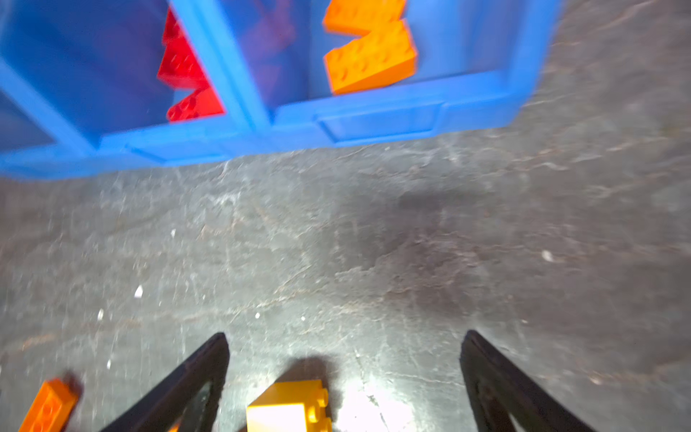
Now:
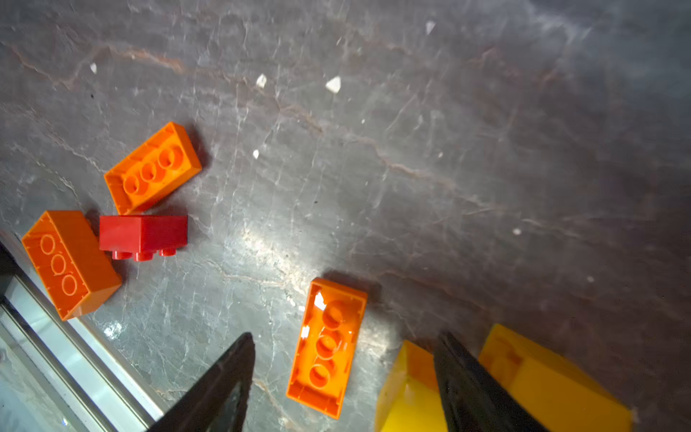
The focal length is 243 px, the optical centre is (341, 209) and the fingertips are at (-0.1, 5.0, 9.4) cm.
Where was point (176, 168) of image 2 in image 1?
[55, 412]
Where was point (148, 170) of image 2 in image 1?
[39, 426]
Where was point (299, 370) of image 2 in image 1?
out of view
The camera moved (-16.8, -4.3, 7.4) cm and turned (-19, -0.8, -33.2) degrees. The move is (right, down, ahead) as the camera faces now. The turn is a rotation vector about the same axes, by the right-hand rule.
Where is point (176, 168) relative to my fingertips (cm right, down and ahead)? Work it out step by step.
Match in image 1: (55, 412)
Lens distortion: small
Corrected for the turn = (55, 412) rotated by (19, 0.8, 33.2) degrees = (51, 147)
Parallax in x = 51 - 176 = -125 px
Pixels from centre = 51 - 341 = -290 px
Depth = (focal length × move right - pixels from centre × move ahead) / parallax = (243 × (-16.8) - (-290) × 7.4) / (-125) = (-4082.4 - (-2146)) / (-125) = -1936.4 / (-125) = 15.5 cm
Right of the camera ≈ -10.6 cm
Down from the camera ≈ -2.4 cm
Offset = (right, down, depth) - fingertips = (-10.6, -2.4, 15.5) - (-0.1, 5.0, 9.4) = (-10.5, -7.4, 6.1) cm
Between the fingers? no
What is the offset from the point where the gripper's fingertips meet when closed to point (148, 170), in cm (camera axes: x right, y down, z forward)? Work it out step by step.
Match in image 1: (39, 426)
Lens distortion: small
Corrected for the turn = (39, 426) rotated by (19, 0.8, 33.2) degrees = (36, 150)
Parallax in x = 36 - 148 = -112 px
Pixels from centre = 36 - 341 = -305 px
Depth = (focal length × move right - pixels from centre × move ahead) / parallax = (243 × (-16.8) - (-305) × 7.4) / (-112) = (-4082.4 - (-2257)) / (-112) = -1825.4 / (-112) = 16.3 cm
Right of the camera ≈ -13.0 cm
Down from the camera ≈ -2.4 cm
Offset = (right, down, depth) - fingertips = (-13.0, -2.4, 16.3) - (-0.1, 5.0, 9.4) = (-12.9, -7.4, 6.9) cm
Between the fingers? no
